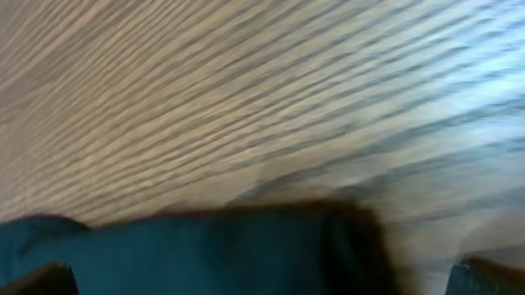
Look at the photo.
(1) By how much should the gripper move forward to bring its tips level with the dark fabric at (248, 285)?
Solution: 2.6 centimetres
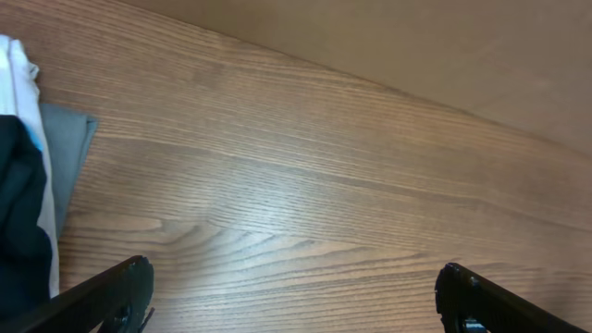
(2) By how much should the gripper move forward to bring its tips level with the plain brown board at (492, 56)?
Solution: 33.2 centimetres
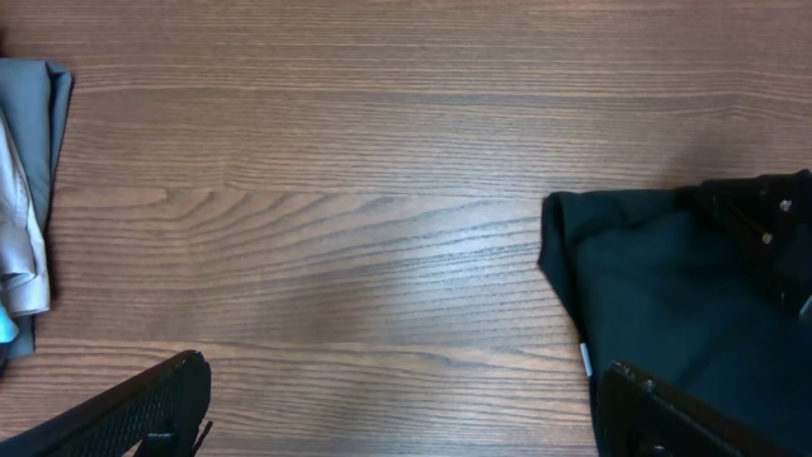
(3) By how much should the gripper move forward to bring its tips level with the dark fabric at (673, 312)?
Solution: 18.4 centimetres
